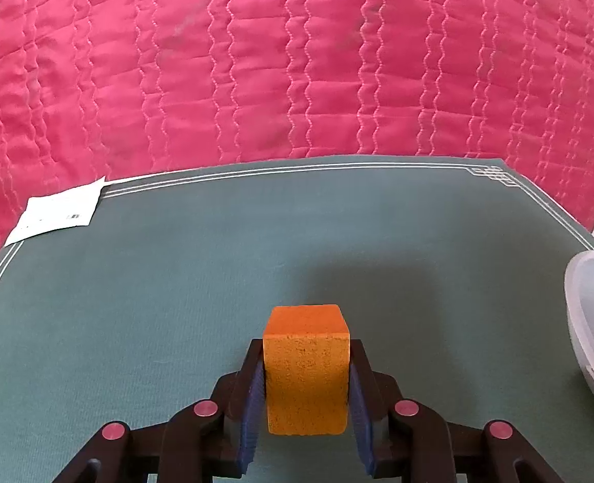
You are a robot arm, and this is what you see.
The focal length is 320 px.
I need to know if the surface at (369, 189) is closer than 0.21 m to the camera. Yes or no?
no
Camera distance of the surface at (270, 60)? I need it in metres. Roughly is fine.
about 0.37 m
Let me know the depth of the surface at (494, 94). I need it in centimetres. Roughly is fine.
about 42 cm
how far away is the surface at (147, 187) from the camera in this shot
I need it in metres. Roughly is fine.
about 0.38 m
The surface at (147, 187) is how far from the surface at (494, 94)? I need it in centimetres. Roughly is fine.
about 56 cm
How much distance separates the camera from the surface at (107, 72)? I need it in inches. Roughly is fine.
about 13 in
